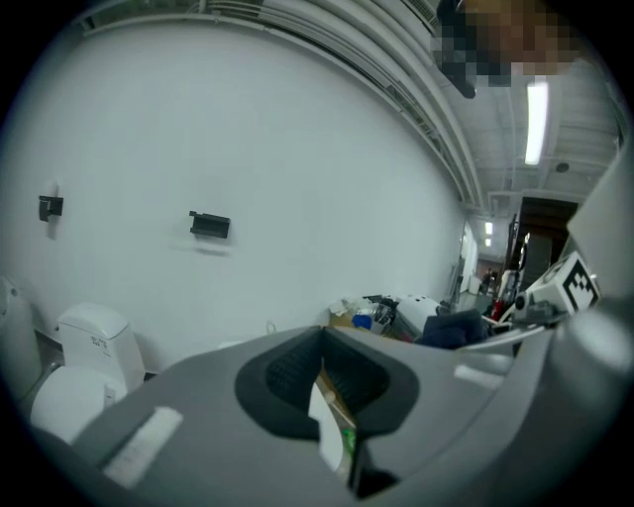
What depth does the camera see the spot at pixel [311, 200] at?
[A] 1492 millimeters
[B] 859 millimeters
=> B
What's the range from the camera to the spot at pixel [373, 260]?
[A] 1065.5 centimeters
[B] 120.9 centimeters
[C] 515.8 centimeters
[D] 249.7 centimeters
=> B
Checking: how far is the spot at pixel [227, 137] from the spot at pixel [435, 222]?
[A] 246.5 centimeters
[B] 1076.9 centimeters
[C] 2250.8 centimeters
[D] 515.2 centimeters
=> A
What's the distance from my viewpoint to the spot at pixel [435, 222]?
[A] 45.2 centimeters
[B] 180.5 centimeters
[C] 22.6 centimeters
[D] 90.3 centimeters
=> B
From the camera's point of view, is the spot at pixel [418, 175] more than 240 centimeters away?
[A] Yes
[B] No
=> B
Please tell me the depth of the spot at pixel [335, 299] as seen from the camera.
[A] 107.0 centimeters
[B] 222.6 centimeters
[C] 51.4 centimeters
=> A
